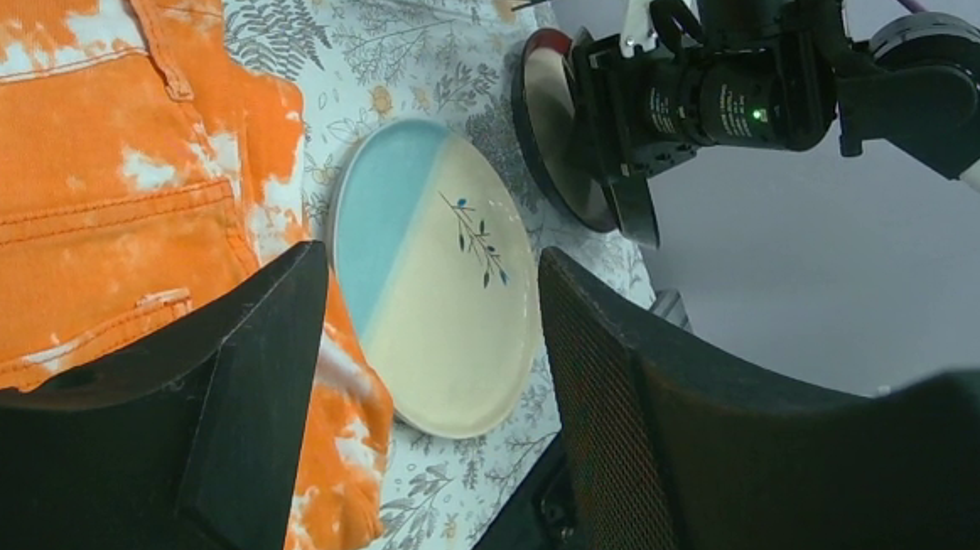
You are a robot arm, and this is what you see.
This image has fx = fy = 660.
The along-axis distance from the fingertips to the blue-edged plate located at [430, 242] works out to 6.5 inches.
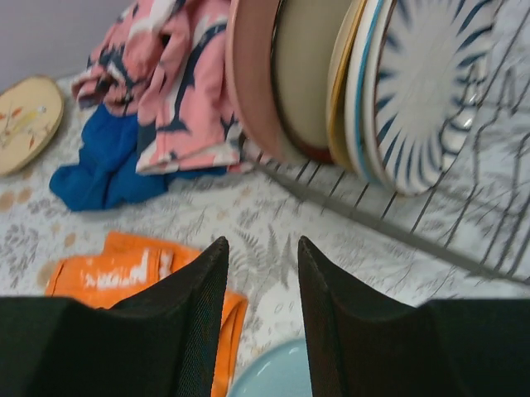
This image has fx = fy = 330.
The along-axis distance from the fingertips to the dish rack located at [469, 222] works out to 4.2 inches.
